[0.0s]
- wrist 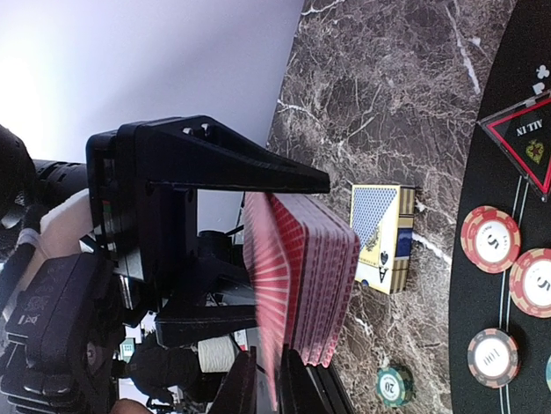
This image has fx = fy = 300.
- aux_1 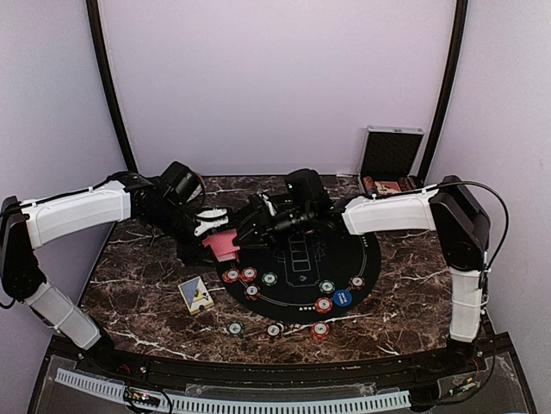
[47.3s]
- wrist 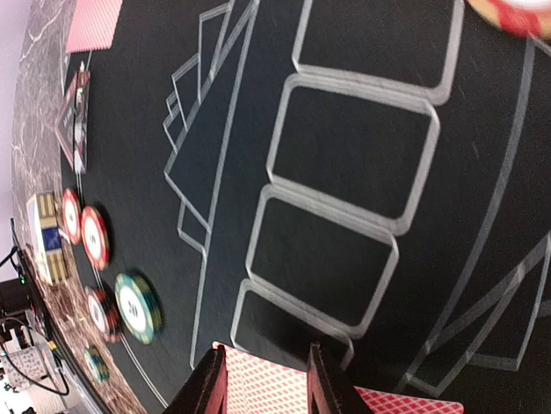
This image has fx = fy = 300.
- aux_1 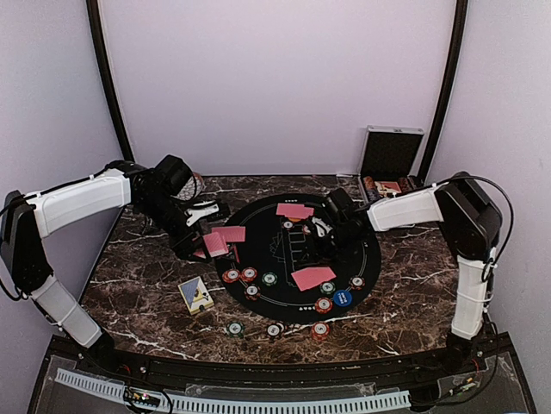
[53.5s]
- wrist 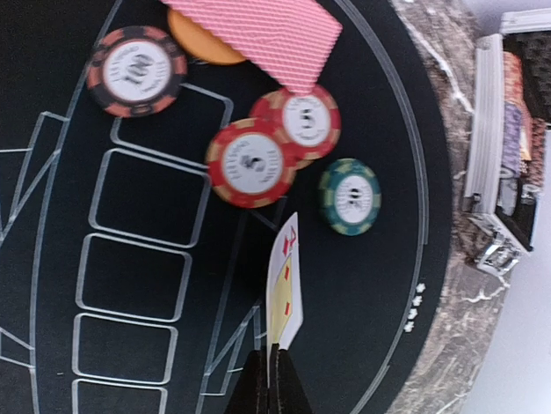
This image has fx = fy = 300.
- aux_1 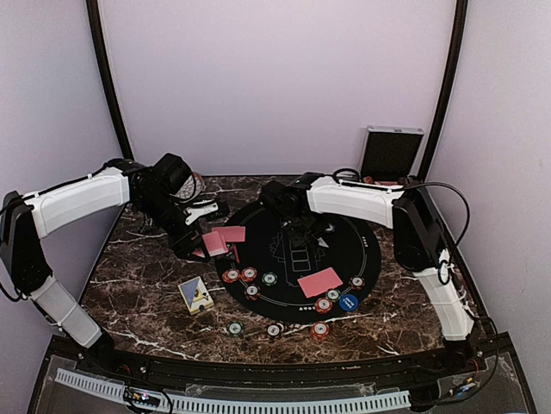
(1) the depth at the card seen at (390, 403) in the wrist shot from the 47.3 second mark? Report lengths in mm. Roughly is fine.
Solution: 80 millimeters
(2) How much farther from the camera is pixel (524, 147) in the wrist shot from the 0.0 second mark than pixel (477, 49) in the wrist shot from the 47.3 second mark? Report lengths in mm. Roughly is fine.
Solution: 79 millimeters
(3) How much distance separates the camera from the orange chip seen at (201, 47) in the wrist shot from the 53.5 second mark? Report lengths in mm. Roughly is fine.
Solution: 117 millimeters
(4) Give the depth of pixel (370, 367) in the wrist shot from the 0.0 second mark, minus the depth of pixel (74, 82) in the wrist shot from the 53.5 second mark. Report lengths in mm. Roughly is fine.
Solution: 170 millimeters
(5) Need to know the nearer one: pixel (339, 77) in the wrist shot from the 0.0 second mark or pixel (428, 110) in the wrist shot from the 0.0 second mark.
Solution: Pixel (428, 110) in the wrist shot from the 0.0 second mark
